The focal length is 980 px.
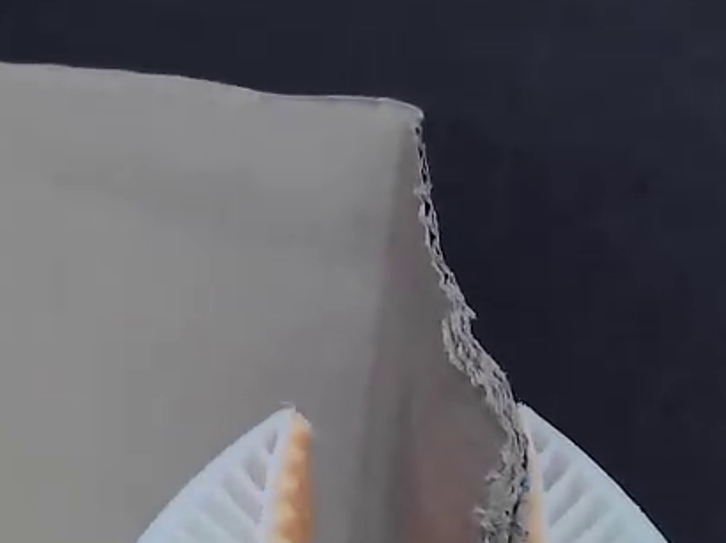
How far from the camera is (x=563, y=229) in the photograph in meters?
0.30

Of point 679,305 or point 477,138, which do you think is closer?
point 679,305

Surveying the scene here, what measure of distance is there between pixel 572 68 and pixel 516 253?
0.07 meters

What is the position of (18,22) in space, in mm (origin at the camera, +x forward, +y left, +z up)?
(400, 155, 112)

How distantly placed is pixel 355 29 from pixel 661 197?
129 mm

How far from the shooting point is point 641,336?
0.28m

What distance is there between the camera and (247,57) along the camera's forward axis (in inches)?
14.10

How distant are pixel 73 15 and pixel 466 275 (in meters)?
0.21

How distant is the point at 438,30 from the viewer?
1.121ft

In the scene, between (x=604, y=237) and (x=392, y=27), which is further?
(x=392, y=27)

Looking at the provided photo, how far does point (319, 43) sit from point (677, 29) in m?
0.13

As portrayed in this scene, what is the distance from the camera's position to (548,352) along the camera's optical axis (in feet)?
0.95

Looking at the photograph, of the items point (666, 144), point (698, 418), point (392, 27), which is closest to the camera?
point (698, 418)

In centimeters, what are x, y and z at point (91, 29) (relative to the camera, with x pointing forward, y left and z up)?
(38.5, 11.5, 10.2)

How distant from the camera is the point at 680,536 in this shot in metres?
0.26

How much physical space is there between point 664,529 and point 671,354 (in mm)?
53

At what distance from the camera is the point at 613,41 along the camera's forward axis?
32.3 centimetres

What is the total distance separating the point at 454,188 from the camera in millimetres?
317

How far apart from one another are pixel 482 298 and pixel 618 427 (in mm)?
59

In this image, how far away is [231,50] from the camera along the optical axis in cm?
36.1

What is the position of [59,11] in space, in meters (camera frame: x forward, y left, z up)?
(0.395, 0.134, 0.114)

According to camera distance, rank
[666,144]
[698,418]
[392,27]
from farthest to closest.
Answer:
[392,27], [666,144], [698,418]
